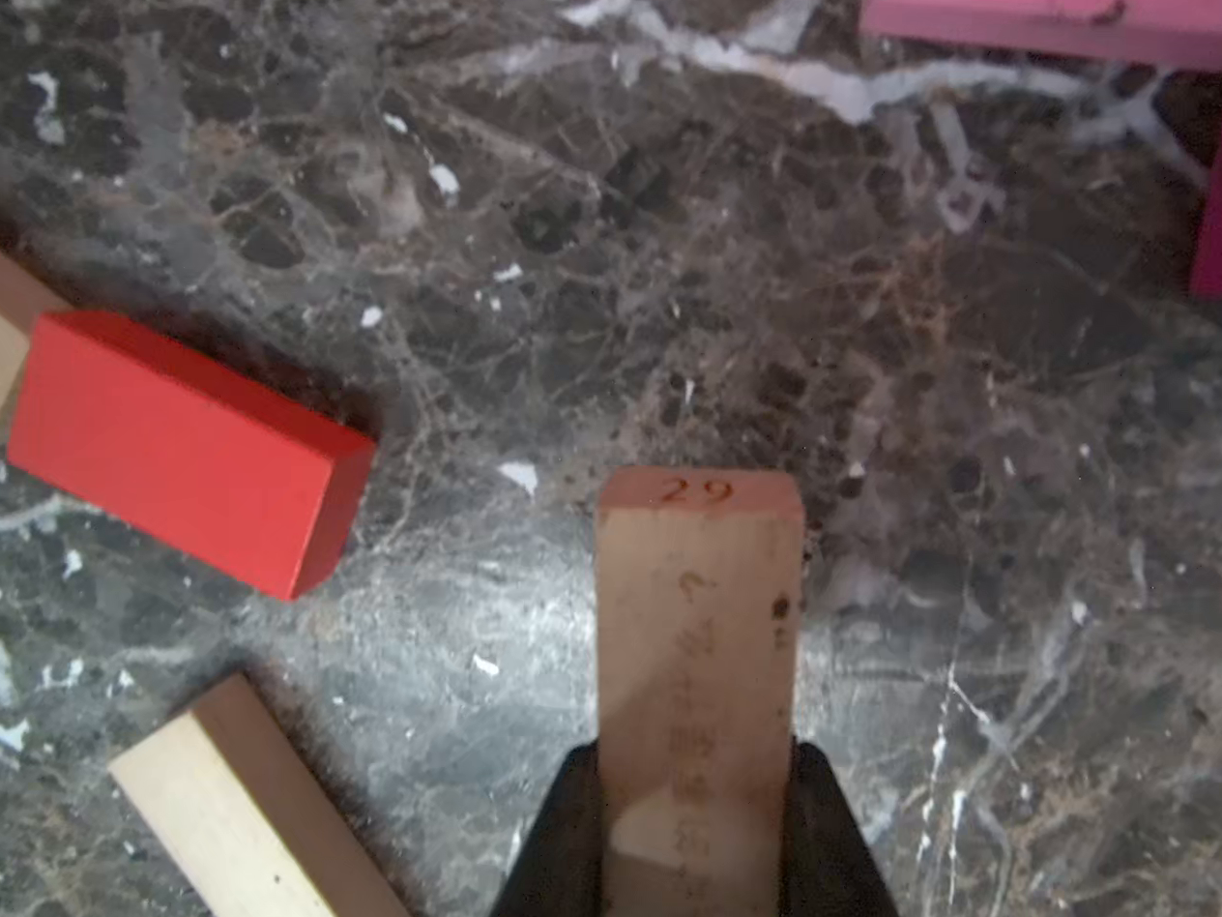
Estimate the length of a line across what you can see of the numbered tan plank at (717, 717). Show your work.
Actual size ≈ 2.4 cm
Opposite edges: (599, 717), (790, 717)
Size in pixels = 790 − 599 = 191 px
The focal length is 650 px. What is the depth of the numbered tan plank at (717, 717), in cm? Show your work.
Distance from the camera = focal length × actual size / size in pixels = 650 × 2.4 / 191 = 8.2 cm
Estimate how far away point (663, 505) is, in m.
0.076
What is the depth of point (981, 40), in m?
0.107
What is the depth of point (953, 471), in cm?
12.3
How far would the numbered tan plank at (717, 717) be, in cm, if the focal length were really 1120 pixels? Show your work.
Distance from the camera = focal length × actual size / size in pixels = 1120 × 2.4 / 191 = 14.1 cm
